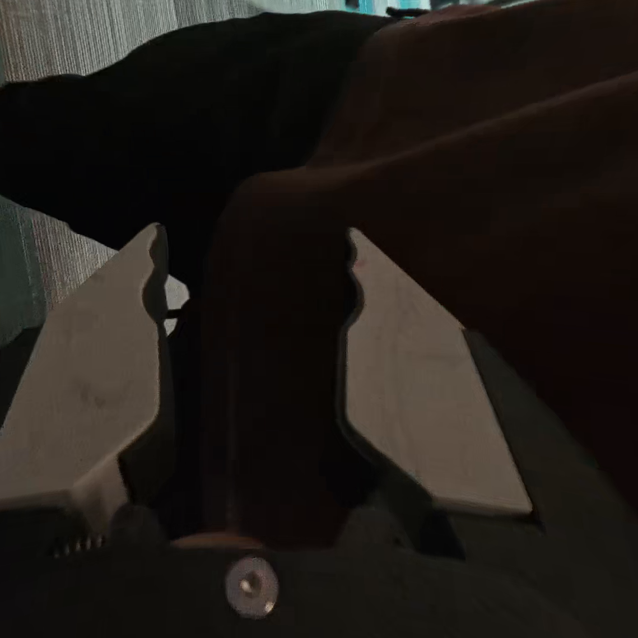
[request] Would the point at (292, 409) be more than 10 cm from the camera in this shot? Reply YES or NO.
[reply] YES
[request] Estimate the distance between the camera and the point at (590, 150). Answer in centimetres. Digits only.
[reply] 16.0
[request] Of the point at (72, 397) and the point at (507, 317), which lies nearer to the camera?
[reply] point at (72, 397)
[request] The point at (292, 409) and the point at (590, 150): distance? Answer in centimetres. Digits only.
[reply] 13.9
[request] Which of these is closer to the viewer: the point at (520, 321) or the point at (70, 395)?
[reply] point at (70, 395)
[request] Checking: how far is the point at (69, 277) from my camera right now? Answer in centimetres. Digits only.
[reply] 86.3
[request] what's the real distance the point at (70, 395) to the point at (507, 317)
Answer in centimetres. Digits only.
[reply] 13.6
